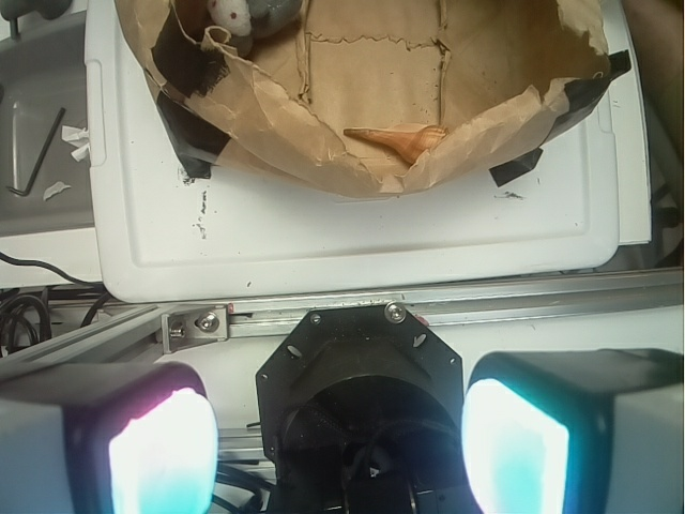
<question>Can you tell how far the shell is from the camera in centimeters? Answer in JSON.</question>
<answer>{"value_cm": 25.9}</answer>
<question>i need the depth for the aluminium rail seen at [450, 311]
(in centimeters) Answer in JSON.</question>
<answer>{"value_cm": 26.3}</answer>
